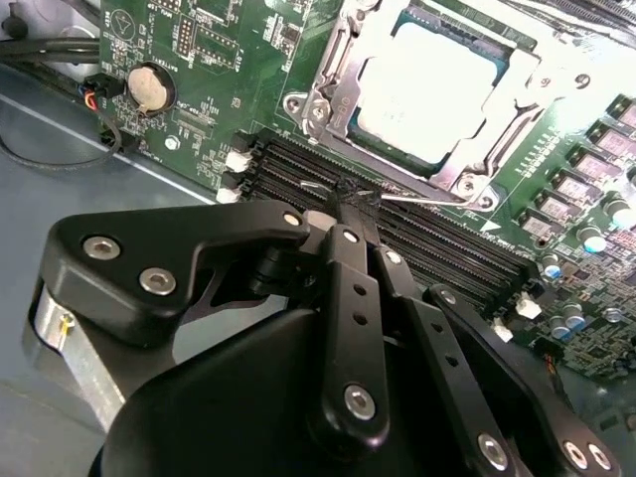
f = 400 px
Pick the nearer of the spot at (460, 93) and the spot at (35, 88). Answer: spot at (460, 93)
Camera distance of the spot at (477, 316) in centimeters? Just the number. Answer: 11.7
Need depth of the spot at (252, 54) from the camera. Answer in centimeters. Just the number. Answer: 16.5
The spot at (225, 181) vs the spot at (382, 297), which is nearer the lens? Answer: spot at (382, 297)
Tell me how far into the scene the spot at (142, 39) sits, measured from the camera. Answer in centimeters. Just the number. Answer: 17.5
